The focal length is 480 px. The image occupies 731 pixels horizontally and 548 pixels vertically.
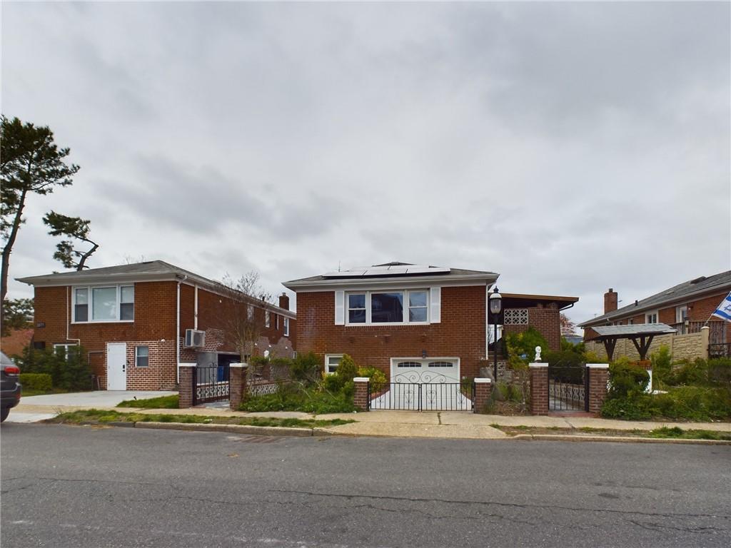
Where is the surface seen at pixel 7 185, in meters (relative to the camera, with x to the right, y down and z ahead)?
(-18.84, -4.64, 25.00)

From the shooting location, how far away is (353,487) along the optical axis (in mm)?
5812

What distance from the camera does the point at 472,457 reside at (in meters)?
7.59

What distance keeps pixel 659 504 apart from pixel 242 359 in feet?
41.7

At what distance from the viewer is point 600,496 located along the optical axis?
551cm

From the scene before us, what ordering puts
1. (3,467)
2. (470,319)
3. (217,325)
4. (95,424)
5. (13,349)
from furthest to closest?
1. (13,349)
2. (217,325)
3. (470,319)
4. (95,424)
5. (3,467)

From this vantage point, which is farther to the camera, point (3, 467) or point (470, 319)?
point (470, 319)

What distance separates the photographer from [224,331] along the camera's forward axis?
24125 millimetres

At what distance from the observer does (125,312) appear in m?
21.4

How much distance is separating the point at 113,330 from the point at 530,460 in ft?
64.0

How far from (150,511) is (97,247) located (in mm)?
35997

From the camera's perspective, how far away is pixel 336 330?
18906mm

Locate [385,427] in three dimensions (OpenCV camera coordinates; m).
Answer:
(0.42, 3.31, 10.23)

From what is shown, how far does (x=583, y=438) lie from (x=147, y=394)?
15593 mm

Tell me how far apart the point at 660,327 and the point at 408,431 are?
1204 centimetres

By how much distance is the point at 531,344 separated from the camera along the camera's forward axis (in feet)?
61.8

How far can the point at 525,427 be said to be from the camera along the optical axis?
10023mm

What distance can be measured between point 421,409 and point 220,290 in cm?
1419

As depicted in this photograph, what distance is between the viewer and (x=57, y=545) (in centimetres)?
409

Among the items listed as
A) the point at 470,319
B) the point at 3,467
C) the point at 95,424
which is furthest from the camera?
the point at 470,319

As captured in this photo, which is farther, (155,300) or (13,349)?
(13,349)

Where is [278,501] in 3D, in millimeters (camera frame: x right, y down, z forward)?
(-961, 2518, 5262)
